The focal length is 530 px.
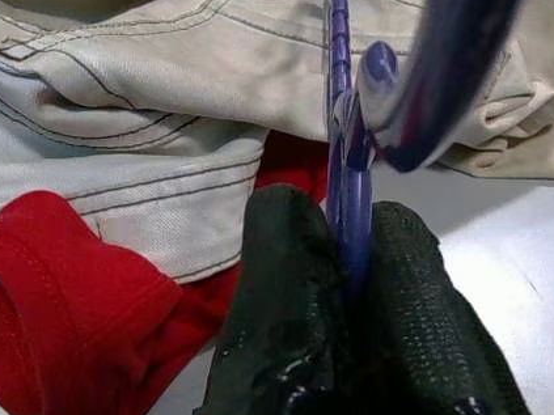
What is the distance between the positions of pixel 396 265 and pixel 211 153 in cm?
12.5

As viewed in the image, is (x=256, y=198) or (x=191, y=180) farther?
(x=191, y=180)

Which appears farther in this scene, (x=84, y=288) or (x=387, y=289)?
(x=84, y=288)

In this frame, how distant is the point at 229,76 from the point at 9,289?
0.331ft

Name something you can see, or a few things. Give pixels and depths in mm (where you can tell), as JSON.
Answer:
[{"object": "hanger", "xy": [341, 126]}, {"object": "jacket", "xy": [140, 32], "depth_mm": 174}]

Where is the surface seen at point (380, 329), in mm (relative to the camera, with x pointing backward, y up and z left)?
(-65, -15, -13)

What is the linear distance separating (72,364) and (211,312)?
5.7 centimetres

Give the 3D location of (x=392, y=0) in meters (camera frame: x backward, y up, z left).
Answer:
(-0.241, 0.096, -0.053)

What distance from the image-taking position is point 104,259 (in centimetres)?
14.8

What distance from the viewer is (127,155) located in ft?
0.583

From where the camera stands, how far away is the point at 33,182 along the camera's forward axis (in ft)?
0.548

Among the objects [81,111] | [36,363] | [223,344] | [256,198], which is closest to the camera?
[223,344]

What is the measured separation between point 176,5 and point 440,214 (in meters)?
0.156

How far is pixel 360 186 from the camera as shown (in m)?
0.081

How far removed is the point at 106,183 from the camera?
0.173 m

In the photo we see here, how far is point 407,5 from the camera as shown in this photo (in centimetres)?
23.7

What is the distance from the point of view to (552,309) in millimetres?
215

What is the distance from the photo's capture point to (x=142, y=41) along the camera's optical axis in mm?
168
